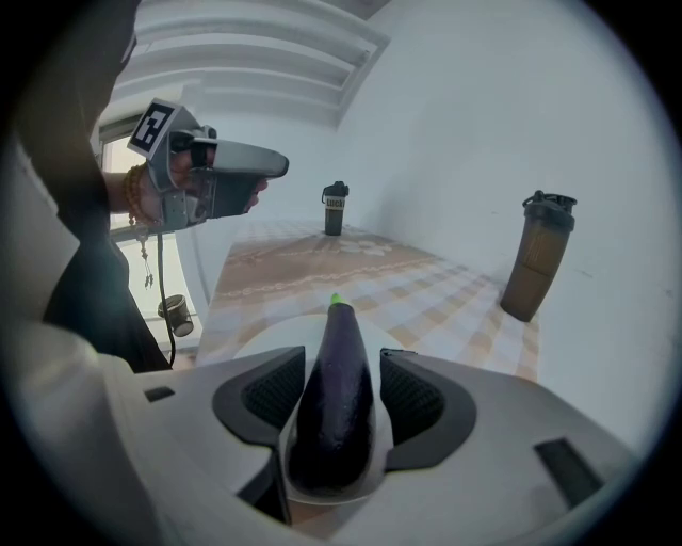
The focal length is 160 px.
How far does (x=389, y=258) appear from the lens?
1.416 feet

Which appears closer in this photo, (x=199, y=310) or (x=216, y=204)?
(x=216, y=204)

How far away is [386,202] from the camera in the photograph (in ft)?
2.260

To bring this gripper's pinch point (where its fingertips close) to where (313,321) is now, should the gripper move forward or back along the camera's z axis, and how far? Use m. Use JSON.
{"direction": "forward", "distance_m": 0.064}

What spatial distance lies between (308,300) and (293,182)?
1.020 metres

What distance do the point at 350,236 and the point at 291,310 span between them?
20.32 inches

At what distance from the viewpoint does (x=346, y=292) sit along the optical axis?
0.833 feet

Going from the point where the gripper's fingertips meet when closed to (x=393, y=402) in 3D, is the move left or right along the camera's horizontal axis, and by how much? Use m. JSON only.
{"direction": "right", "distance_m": 0.039}

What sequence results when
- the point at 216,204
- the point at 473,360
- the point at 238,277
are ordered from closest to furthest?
the point at 473,360
the point at 216,204
the point at 238,277

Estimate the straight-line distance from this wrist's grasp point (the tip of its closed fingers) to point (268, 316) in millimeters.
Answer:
115

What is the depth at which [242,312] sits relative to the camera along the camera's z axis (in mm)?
184

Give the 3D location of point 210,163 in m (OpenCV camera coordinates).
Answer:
(-0.140, -0.114, 0.125)

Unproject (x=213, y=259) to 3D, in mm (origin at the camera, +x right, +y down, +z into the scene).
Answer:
(-803, -68, 859)

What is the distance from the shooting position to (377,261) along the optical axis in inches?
15.72

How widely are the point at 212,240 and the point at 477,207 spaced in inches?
49.89

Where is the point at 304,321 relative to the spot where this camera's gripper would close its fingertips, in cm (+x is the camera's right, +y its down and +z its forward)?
(-3.3, 0.3, 6.3)

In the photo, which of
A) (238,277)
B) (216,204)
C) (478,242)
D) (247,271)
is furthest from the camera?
(478,242)

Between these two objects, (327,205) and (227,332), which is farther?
(327,205)

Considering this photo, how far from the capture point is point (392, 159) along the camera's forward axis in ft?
1.997

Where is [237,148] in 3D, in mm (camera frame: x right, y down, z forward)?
(-106, -124, 123)

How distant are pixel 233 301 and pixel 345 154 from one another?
1.064m

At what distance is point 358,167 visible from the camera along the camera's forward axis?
813mm

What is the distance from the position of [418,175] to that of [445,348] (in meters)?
0.607

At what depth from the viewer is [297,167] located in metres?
0.954

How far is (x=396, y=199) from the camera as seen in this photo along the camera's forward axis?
2.083ft

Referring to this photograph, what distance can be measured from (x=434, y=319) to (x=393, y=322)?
0.063 metres
